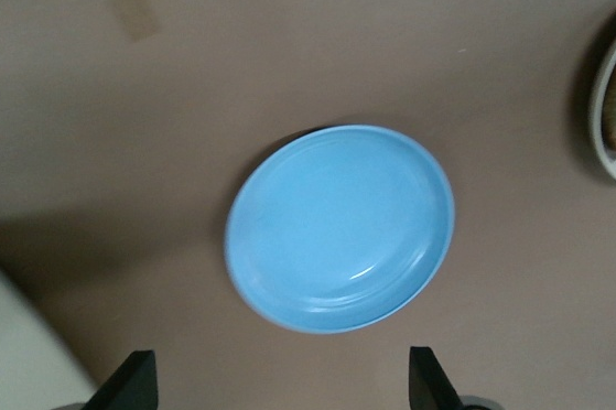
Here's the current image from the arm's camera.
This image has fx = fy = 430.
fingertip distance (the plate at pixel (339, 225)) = 8.7 inches
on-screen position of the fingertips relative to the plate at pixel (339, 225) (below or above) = below
